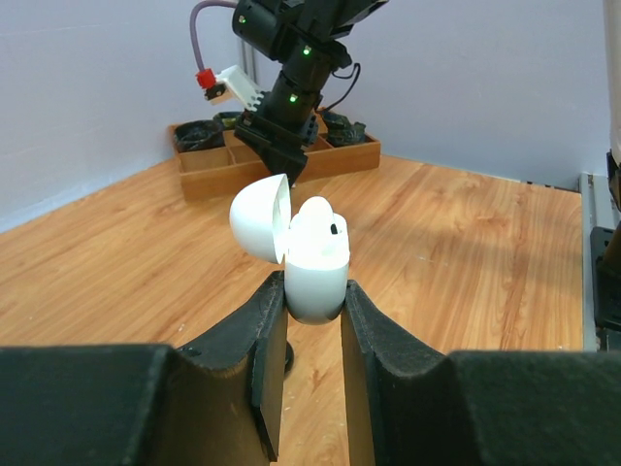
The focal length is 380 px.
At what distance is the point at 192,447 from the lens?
0.047 meters

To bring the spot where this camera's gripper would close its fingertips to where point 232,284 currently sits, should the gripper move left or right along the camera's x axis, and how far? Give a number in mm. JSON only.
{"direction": "left", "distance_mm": 95}

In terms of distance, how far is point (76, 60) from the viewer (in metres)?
0.577

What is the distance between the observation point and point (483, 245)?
1.621 ft

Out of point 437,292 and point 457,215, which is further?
point 457,215

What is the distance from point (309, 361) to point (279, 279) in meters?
0.232

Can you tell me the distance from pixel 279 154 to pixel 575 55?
0.512m

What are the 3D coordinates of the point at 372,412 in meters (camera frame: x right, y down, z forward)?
(0.009, 0.028, 0.060)

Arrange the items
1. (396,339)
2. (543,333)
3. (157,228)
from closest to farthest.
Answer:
(396,339)
(543,333)
(157,228)

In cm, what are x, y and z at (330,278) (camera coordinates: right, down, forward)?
(0.4, 1.2, 11.2)

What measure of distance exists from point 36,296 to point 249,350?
45.7 centimetres

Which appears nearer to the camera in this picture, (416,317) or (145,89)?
(416,317)

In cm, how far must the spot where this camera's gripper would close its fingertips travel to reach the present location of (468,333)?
27.7

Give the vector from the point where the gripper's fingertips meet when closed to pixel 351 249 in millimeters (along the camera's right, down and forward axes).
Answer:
(46, -2, 341)

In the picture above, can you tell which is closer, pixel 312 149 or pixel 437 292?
pixel 437 292

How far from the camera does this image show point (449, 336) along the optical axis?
0.368m

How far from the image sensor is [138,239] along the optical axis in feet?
1.679

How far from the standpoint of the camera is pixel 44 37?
531mm

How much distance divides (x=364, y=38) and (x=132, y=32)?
1.400ft

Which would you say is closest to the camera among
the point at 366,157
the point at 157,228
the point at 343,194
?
the point at 157,228

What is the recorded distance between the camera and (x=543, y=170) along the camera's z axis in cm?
70.8

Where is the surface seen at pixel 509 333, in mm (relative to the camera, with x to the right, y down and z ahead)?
(190, 95, 369)

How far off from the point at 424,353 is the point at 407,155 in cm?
80.1

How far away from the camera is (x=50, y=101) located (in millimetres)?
562

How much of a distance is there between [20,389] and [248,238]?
8.1 centimetres

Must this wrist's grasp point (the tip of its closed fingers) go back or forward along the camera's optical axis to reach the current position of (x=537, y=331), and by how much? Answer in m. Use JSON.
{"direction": "forward", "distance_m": 0.222}

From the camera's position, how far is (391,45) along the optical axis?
731 mm
